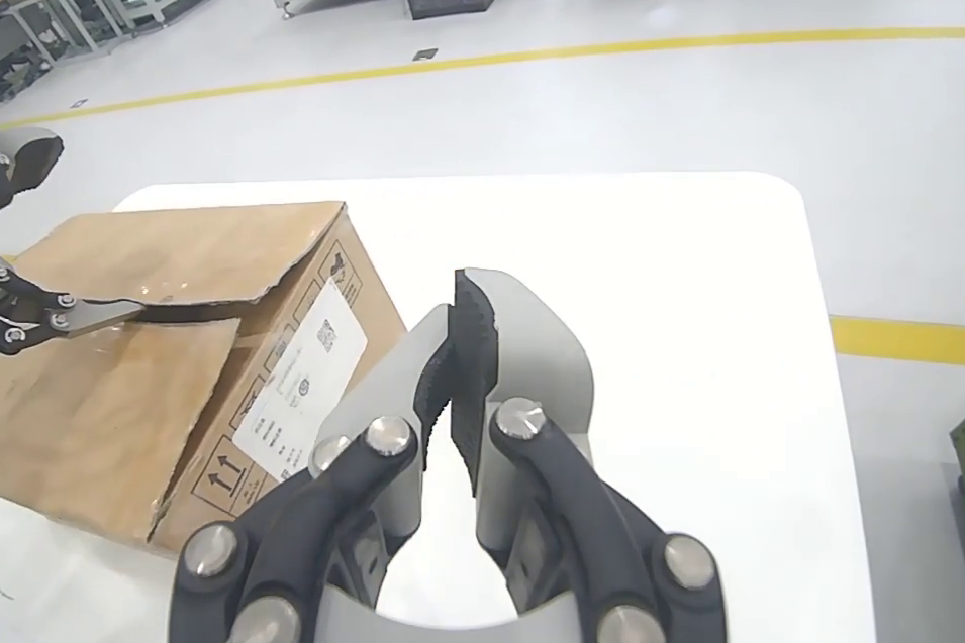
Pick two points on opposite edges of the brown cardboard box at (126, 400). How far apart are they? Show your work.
Physical size: about 22.5 cm
Edge pixels: (32, 507), (300, 204)
Size in the image = sqrt((300 - 32)^2 + (507 - 204)^2) = 405 px
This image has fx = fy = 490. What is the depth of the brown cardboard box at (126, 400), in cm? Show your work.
Distance from the camera = focal length * physical size / size in the image = 490 * 22.5 / 405 = 27.2 cm
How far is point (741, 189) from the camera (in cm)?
48.4
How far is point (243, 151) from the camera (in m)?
2.176
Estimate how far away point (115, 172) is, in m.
2.360
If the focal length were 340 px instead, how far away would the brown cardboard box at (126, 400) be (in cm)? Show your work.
Distance from the camera = focal length * physical size / size in the image = 340 * 22.5 / 405 = 18.9 cm
